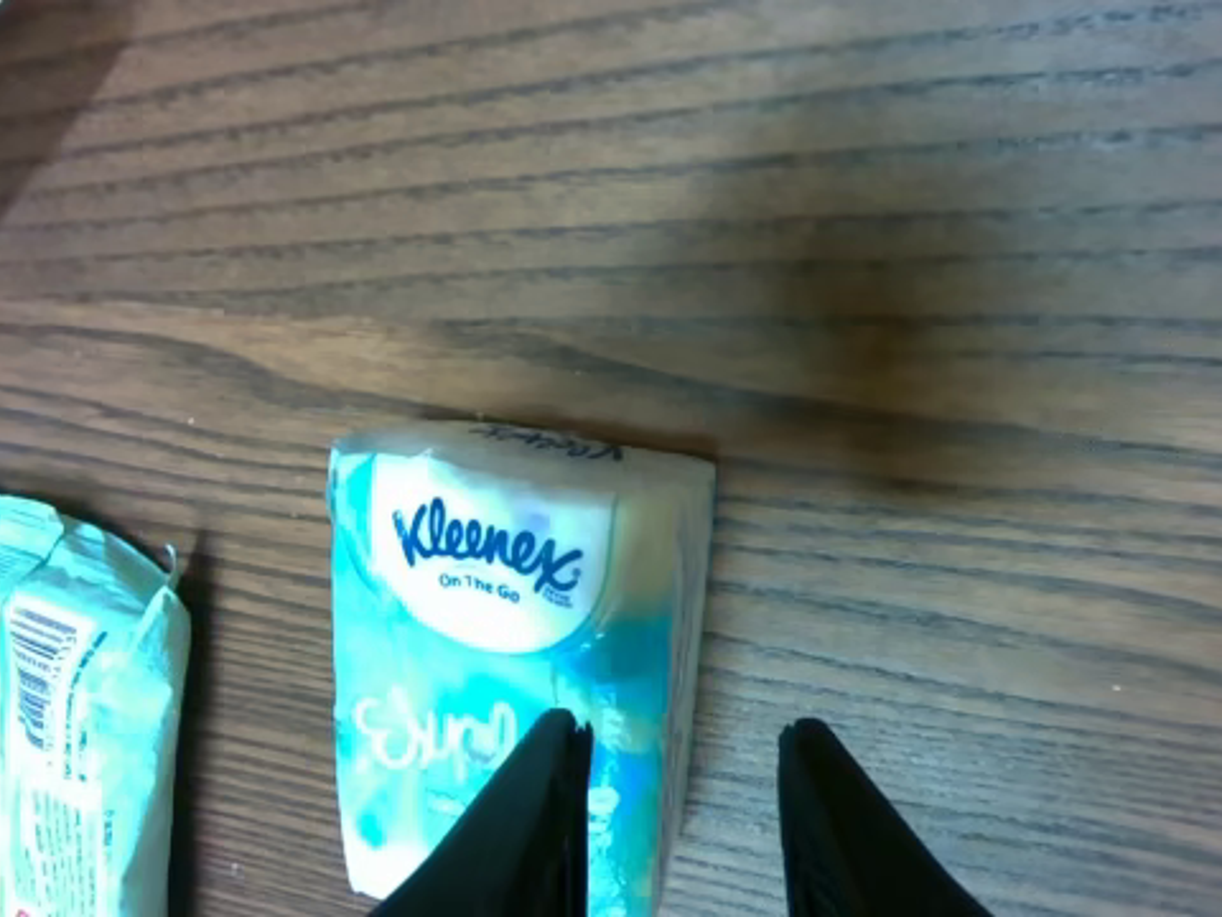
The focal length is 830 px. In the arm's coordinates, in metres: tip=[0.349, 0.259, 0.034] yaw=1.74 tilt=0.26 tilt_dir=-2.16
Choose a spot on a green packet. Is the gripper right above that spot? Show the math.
Green packet: at (42, 615)
Spot straight below the gripper: (754, 611)
Gap right in the image: about -0.123 m
Gap up in the image: about -0.006 m
Image right, in the arm's axes = (cos(yaw), sin(yaw)) = (cos(1.74), sin(1.74)) = (-0.168, 0.986)
Image up, in the arm's axes = (-sin(yaw), cos(yaw)) = (-0.986, -0.168)
Move = gap right * image right + gap up * image up = -0.123 * (-0.168, 0.986) + (-0.006) * (-0.986, -0.168) = (0.027, -0.120) m
New position = tip + move = (0.349, 0.259) + (0.027, -0.120) = (0.376, 0.139) m
Length of the move = sqrt(0.027^2 + (-0.120)^2) = 0.123 m
Lined up (within 0.02 m)? 0.123 >= 0.02, so no
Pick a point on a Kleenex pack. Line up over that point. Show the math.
Kleenex pack: at (518, 533)
Spot straight below the gripper: (754, 611)
Gap right in the image: about -0.027 m
Gap up in the image: about 0.021 m
Image right, in the arm's axes = (cos(yaw), sin(yaw)) = (cos(1.74), sin(1.74)) = (-0.168, 0.986)
Image up, in the arm's axes = (-sin(yaw), cos(yaw)) = (-0.986, -0.168)
Move = gap right * image right + gap up * image up = -0.027 * (-0.168, 0.986) + 0.021 * (-0.986, -0.168) = (-0.016, -0.030) m
New position = tip + move = (0.349, 0.259) + (-0.016, -0.030) = (0.333, 0.229) m
Length of the move = sqrt((-0.016)^2 + (-0.030)^2) = 0.034 m
Lined up already (within 0.02 m)? 0.034 >= 0.02, so no
